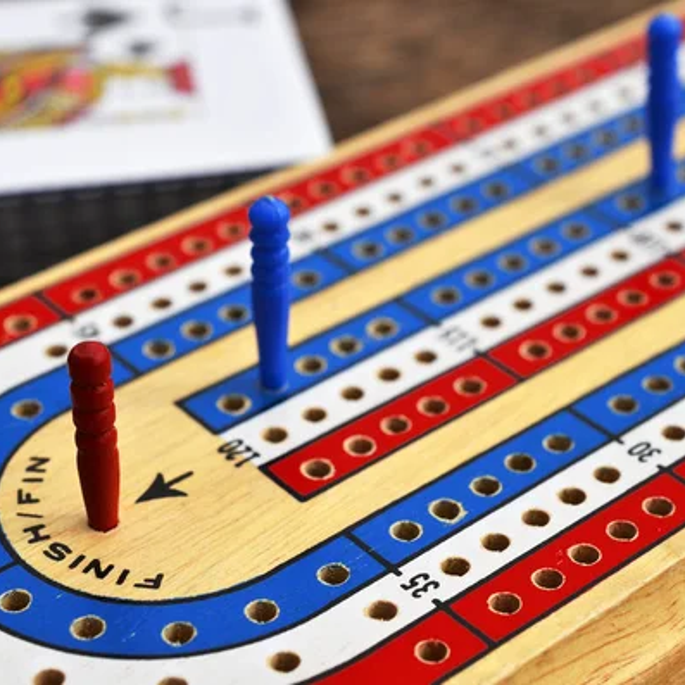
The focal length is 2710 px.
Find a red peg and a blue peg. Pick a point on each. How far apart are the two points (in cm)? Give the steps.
Red peg: pixel (95, 432), depth ≈ 37.6 cm
Blue peg: pixel (271, 289), depth ≈ 40.6 cm
Gap in the image plane ≈ 3.1 cm
Depth gap = 40.6 − 37.6 = 3.0 cm
Distance = √(gap in the image plane² + depth gap²) = √(3.1² + 3.0²) = 4.3 cm
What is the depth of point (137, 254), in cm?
44.8
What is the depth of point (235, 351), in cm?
42.8
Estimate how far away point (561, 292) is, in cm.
44.3
